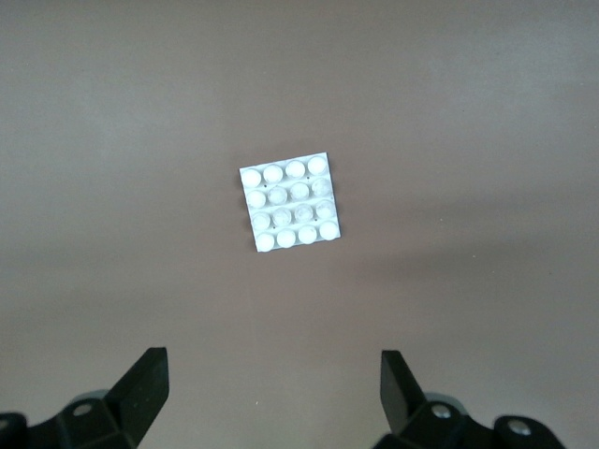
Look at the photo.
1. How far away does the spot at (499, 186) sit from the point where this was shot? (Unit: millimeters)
approx. 530 millimeters
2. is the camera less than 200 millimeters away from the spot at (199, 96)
no
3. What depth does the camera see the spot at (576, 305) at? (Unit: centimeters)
approx. 57.1 centimeters
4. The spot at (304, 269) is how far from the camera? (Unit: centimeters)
approx. 56.0 centimeters
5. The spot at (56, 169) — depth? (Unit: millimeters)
approx. 523 millimeters
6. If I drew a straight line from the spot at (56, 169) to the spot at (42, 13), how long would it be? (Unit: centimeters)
approx. 20.6 centimeters
